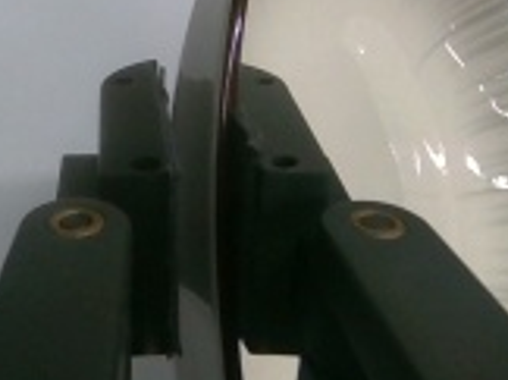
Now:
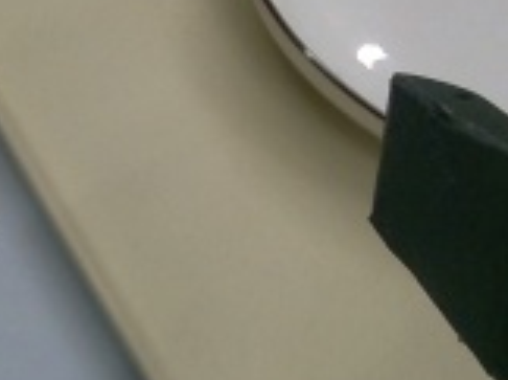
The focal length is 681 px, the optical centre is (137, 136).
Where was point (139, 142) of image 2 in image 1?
out of view
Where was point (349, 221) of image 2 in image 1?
out of view
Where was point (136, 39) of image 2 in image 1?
out of view
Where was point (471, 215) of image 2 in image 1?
on the gripper
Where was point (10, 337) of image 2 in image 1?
out of view
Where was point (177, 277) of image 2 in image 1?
out of view
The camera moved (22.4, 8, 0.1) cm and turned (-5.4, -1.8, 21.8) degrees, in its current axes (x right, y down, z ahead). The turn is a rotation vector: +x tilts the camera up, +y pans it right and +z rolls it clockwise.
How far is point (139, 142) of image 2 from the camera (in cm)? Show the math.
Same point in image 1: out of view, so can't triangulate
Depth by eye ≈ 21.3 cm
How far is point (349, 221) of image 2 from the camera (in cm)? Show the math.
Same point in image 1: out of view, so can't triangulate
Depth by eye ≈ 21.4 cm
